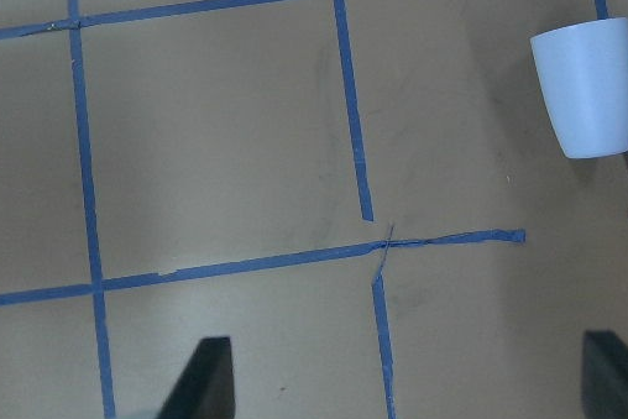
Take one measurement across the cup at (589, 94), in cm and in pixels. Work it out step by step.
Physical size ≈ 10.7 cm
Endpoints: (578, 23), (600, 156)
Size in the image = sqrt((600 - 578)^2 + (156 - 23)^2) = 135 px
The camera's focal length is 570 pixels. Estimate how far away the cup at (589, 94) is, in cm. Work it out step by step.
Distance = focal length * physical size / size in the image = 570 * 10.7 / 135 = 45.2 cm
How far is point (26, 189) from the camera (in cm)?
51.1
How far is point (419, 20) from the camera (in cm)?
52.3
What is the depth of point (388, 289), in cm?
50.4
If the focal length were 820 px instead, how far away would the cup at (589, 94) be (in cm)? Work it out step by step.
Distance = focal length * physical size / size in the image = 820 * 10.7 / 135 = 65.0 cm
